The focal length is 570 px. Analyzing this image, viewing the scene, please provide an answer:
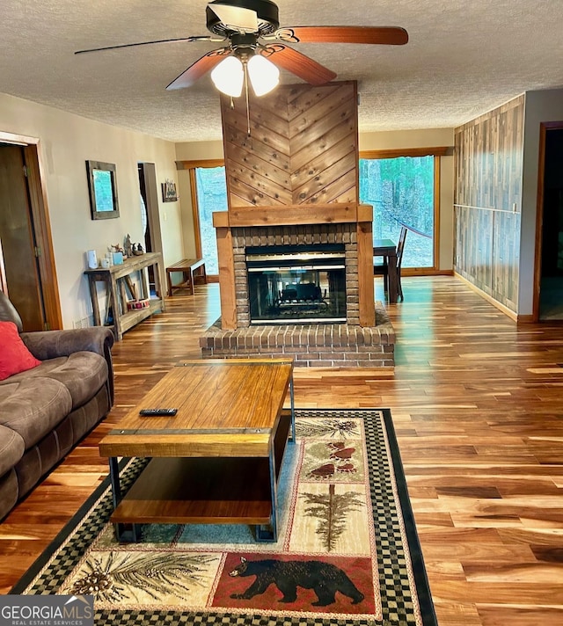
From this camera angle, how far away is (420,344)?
541 centimetres

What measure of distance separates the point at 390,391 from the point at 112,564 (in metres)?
2.44

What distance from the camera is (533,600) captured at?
6.65ft

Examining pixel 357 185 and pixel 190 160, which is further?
pixel 190 160

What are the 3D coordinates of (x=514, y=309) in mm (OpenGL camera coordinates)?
(2525, 43, -6191)

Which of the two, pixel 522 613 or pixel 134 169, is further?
pixel 134 169

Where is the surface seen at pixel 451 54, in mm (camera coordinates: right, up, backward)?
(1129, 1712, -3783)

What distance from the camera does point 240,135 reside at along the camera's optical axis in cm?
500

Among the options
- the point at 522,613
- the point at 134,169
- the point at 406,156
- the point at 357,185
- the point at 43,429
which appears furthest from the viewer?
the point at 406,156

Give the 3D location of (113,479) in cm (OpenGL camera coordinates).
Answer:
(-72, -72, -245)

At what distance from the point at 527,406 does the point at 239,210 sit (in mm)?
2786

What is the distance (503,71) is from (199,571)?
419 cm

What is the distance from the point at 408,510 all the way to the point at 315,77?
2.22m

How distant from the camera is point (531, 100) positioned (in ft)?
18.5

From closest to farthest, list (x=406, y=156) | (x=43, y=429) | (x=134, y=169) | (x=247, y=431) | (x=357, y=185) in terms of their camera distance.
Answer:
(x=247, y=431), (x=43, y=429), (x=357, y=185), (x=134, y=169), (x=406, y=156)

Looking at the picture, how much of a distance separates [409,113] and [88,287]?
4262 millimetres

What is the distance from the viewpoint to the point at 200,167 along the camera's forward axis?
9.50 meters

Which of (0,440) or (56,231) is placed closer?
(0,440)

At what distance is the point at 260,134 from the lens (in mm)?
4977

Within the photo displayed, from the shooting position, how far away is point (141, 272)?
7.71 m

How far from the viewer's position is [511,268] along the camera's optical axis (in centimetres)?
627

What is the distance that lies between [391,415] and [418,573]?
1.61m

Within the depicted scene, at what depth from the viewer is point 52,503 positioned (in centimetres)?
282
